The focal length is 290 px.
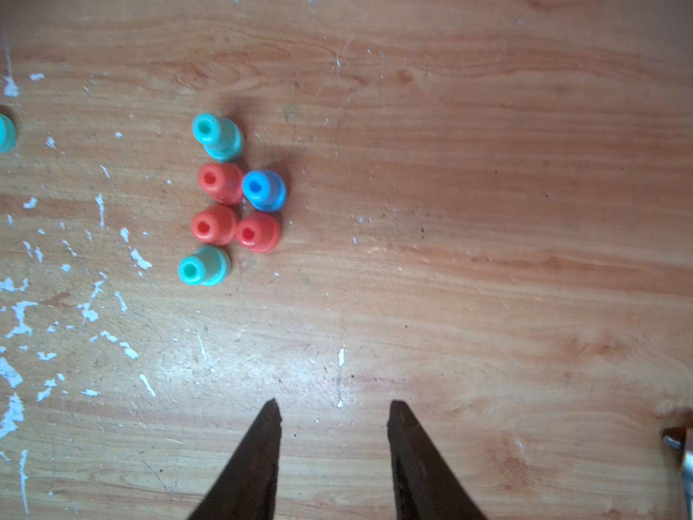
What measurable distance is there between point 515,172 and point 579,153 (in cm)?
4.5

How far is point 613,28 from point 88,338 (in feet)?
1.398

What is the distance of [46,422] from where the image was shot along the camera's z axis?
21.9 centimetres

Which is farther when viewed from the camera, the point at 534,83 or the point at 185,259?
the point at 534,83

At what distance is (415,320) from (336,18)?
0.205 meters

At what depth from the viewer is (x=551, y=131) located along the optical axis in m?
0.206

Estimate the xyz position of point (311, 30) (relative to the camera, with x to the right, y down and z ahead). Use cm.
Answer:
(-2.5, -14.8, 19.7)

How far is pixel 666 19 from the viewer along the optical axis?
7.91 inches

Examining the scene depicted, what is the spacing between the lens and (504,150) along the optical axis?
207mm

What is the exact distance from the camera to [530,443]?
0.227 meters

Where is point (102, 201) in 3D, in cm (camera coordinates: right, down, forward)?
(-17.9, -4.0, 20.5)

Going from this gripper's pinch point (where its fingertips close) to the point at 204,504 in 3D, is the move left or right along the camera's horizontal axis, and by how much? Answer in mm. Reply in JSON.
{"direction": "left", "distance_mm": 26}

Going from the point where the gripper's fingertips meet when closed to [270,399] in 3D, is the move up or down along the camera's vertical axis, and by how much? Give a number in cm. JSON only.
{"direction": "down", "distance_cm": 5.0}

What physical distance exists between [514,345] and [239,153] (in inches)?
9.30

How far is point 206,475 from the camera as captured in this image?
0.225m

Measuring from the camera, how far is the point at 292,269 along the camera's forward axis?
212 millimetres

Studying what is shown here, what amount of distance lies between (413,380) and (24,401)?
29.9 centimetres

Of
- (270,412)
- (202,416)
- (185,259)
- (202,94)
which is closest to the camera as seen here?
(270,412)

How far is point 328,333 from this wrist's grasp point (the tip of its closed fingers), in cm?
12.1

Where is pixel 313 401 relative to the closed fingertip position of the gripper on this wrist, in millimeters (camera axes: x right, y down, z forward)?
(-22, 50, 125)

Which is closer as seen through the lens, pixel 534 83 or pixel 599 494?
pixel 534 83

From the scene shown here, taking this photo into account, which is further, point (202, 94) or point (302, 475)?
point (302, 475)

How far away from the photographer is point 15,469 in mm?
223

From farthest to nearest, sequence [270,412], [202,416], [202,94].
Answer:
[202,416] → [202,94] → [270,412]

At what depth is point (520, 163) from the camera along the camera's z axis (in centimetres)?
20.8

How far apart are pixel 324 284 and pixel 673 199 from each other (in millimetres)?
252

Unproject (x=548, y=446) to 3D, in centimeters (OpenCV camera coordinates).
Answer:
(15.1, 13.0, 22.7)
